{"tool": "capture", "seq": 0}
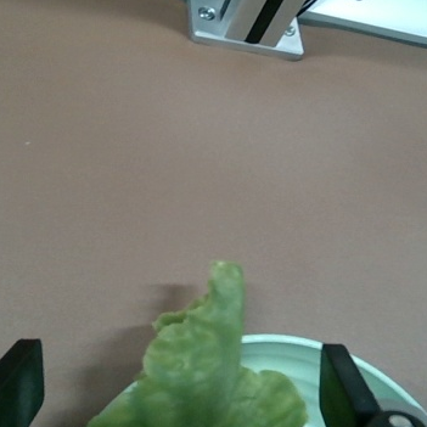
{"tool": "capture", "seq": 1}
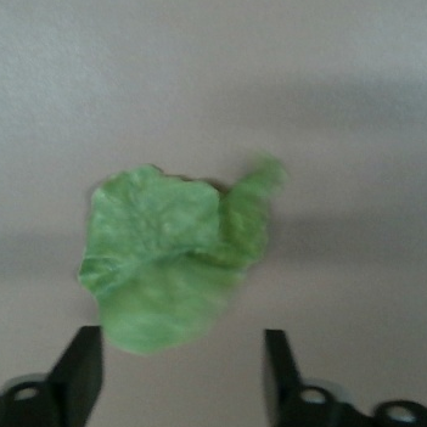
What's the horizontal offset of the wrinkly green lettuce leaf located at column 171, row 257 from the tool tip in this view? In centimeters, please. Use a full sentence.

Compared with the fingertips, the wrinkly green lettuce leaf located at column 171, row 257 sits off to the side by 1.5cm to the left.

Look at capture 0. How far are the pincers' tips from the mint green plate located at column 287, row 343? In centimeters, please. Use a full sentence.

The distance separating the mint green plate located at column 287, row 343 from the fingertips is 5.7cm.

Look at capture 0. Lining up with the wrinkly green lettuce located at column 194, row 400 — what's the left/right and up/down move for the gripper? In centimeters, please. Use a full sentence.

To aim the arm at the wrinkly green lettuce located at column 194, row 400, jog it 0.4cm to the right and 1.4cm down.

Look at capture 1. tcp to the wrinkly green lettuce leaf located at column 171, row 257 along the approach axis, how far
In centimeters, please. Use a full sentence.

The gripper's remaining advance to be level with the wrinkly green lettuce leaf located at column 171, row 257 is 13.7cm.

